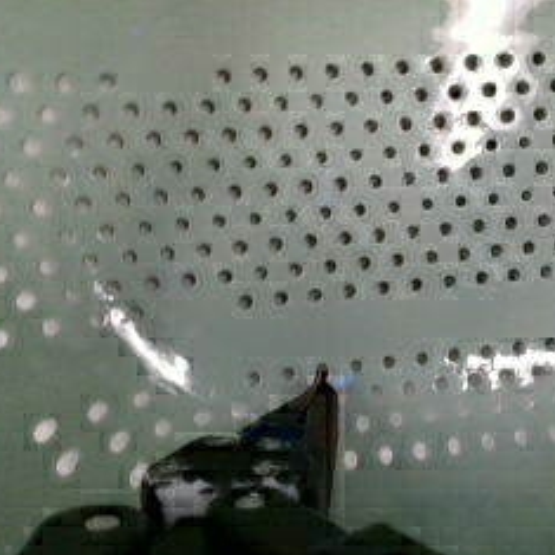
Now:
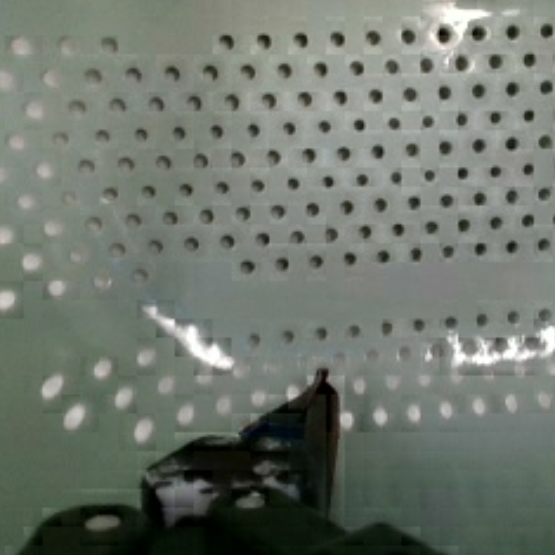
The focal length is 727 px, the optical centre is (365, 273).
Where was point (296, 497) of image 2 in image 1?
on the gripper
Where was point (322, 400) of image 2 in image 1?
on the gripper
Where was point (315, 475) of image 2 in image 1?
on the gripper
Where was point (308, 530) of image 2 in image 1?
on the gripper
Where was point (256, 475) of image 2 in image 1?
on the gripper
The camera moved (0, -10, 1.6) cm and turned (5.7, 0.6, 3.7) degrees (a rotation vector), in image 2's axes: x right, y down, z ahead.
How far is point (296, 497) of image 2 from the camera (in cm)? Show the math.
Same point in image 1: it moves with the camera, so can't triangulate
Depth ~ 10.8 cm
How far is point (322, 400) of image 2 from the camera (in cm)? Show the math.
Same point in image 1: it moves with the camera, so can't triangulate
Depth ~ 14.5 cm
